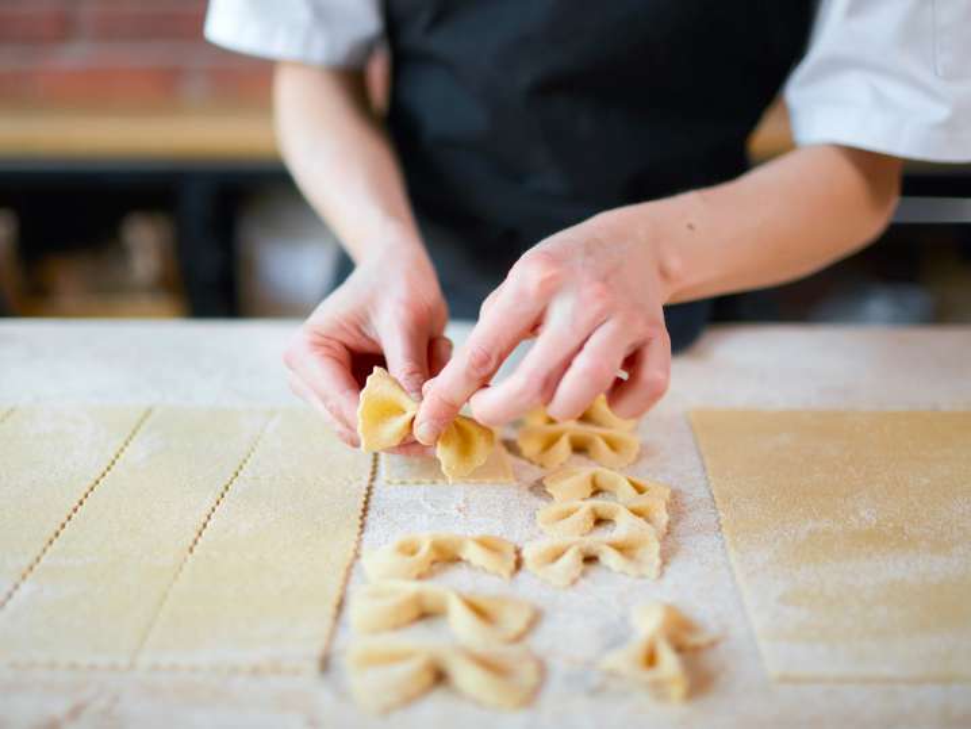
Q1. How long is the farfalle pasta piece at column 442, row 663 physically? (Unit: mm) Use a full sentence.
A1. Measured end to end, the farfalle pasta piece at column 442, row 663 is approximately 69 millimeters.

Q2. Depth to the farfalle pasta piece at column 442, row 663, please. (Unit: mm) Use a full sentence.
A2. From the viewpoint of this photo, the farfalle pasta piece at column 442, row 663 is 515 millimeters away.

